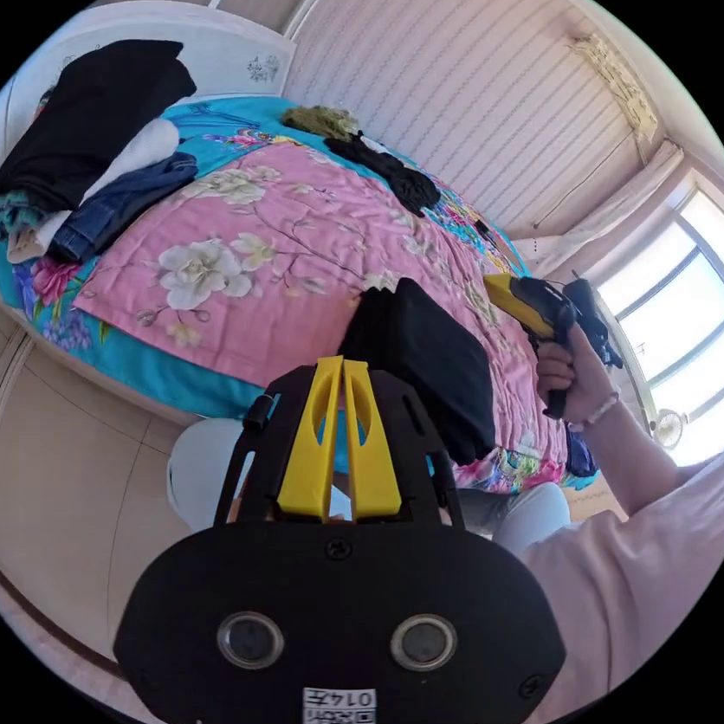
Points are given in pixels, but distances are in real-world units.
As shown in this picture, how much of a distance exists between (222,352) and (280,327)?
80 mm

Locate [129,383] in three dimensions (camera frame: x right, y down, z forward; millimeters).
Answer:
(-301, 29, 226)

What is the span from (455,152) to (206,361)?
2224mm

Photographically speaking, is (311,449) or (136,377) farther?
(136,377)

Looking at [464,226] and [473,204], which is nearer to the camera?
[464,226]

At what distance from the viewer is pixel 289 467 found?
6.9 cm

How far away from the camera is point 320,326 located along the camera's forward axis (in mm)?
336

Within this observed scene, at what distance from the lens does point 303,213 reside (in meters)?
0.441

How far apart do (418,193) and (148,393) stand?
1215 millimetres

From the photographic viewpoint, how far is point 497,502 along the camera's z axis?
0.569 metres

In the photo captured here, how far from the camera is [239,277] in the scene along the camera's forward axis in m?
0.292

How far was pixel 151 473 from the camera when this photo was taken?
513 mm

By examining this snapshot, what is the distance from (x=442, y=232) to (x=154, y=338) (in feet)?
3.061

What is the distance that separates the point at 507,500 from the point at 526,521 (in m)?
0.136

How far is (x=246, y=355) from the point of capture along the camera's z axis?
0.272 metres

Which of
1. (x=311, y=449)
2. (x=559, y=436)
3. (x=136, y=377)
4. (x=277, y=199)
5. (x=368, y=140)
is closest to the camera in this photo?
(x=311, y=449)

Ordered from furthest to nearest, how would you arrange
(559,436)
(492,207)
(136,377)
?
(492,207) → (559,436) → (136,377)

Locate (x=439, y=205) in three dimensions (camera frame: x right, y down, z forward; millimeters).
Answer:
(415, -807, 1084)

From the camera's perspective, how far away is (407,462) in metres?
0.074

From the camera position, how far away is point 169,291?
23.6 cm

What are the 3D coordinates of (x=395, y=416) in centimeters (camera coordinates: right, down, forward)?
(1.3, 2.0, 9.0)

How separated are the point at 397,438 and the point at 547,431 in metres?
0.743

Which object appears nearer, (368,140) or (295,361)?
(295,361)
